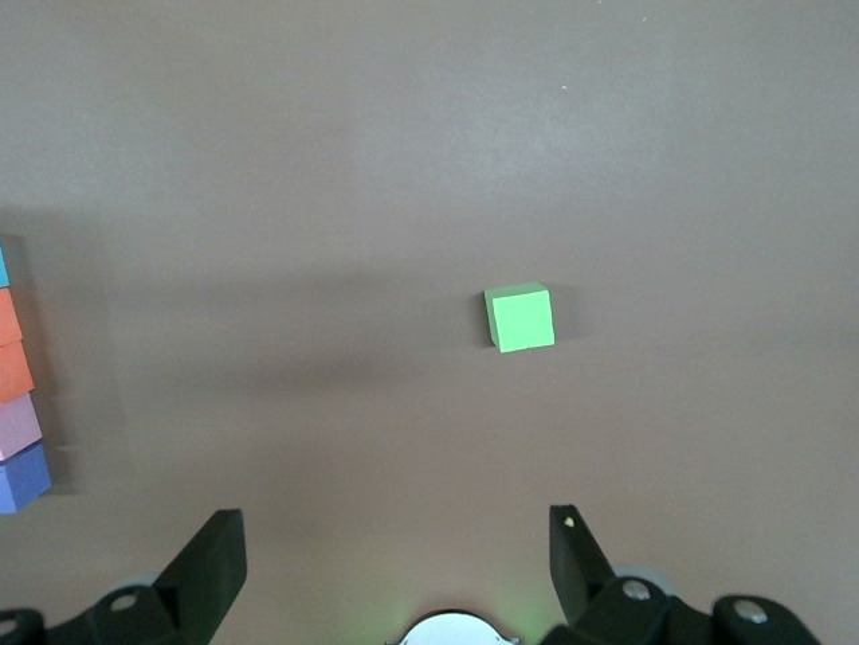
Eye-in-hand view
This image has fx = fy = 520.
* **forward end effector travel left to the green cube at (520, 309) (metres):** 0.383
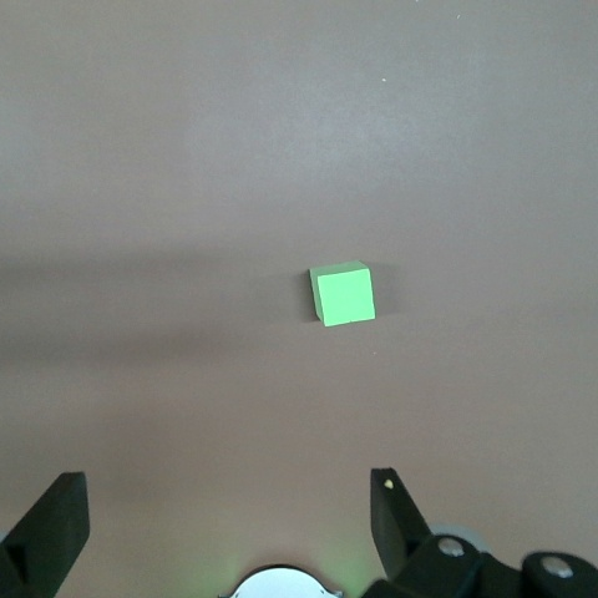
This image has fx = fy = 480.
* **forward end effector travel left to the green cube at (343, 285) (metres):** 0.382
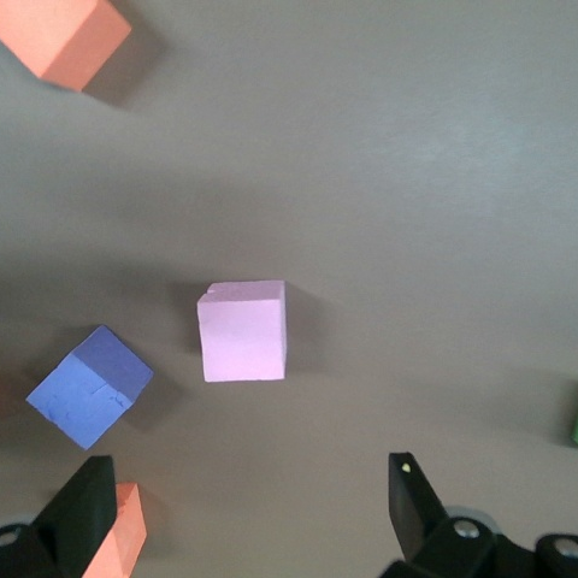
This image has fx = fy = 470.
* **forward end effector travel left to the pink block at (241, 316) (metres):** 0.172
